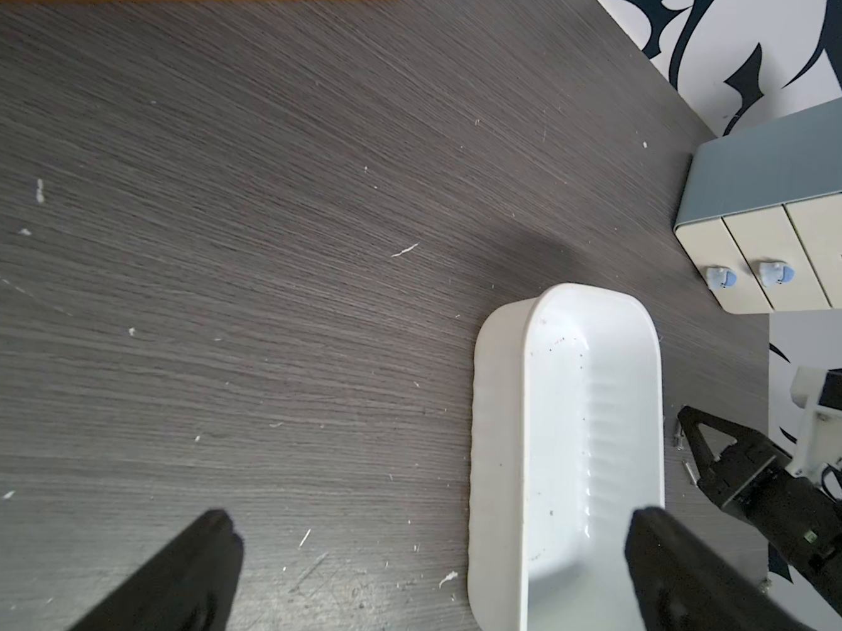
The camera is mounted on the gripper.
forward reach from the jaw tips to the white storage box near x=567, y=358 (centimeters) = 24.8
gripper lateral delta to the white storage box near x=567, y=358 (centimeters; count right as positive) = 13.1
